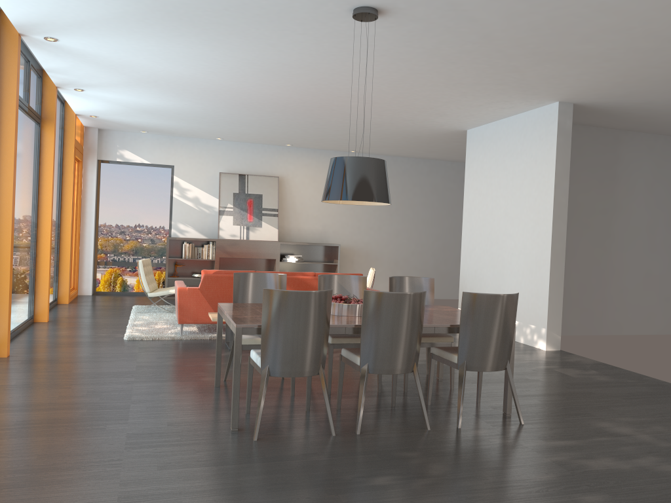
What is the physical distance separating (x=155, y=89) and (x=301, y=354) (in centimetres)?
519

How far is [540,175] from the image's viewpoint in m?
7.60

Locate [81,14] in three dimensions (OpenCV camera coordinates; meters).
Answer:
(-2.20, -2.01, 5.04)

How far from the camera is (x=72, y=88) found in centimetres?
778

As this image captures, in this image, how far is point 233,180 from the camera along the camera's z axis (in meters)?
11.7

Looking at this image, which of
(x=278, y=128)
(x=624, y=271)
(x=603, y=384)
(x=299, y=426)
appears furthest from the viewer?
(x=278, y=128)

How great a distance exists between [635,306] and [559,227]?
2.78m

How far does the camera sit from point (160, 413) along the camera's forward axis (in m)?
4.16

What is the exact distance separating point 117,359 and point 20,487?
2931 mm

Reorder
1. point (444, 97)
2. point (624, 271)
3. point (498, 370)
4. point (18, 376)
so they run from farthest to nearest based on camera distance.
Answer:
point (624, 271)
point (444, 97)
point (18, 376)
point (498, 370)

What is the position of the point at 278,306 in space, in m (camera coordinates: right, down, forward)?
(-0.37, 0.39, 3.75)

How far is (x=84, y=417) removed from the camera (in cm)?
400

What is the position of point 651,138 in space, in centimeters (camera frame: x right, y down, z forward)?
(492, -168, 905)

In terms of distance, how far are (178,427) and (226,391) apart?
920mm

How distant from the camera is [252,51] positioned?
5846 millimetres

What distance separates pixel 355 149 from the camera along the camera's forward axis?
1201cm

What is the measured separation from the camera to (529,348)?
7.44m

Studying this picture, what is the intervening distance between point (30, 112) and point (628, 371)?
7.52 meters

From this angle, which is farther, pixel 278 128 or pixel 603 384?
pixel 278 128

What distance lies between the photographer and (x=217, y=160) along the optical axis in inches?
461

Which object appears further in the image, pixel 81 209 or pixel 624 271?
pixel 81 209

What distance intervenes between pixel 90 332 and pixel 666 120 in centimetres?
820

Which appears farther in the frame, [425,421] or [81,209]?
[81,209]
